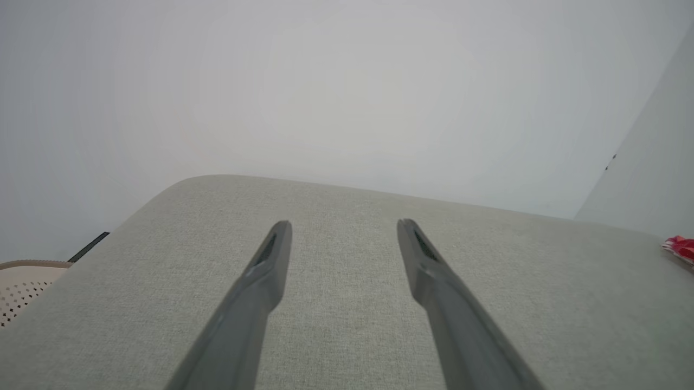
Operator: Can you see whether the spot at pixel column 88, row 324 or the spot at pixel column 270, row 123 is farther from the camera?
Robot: The spot at pixel column 270, row 123.
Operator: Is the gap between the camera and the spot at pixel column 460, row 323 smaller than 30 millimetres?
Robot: Nope.
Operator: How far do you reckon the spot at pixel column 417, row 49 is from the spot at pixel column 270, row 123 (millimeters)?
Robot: 363 millimetres.
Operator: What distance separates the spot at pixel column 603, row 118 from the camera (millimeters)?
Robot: 643 millimetres.
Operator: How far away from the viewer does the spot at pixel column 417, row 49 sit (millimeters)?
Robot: 556 millimetres.
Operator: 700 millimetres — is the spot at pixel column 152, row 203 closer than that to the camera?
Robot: Yep.
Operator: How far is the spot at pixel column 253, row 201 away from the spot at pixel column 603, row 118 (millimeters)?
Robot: 843 millimetres.
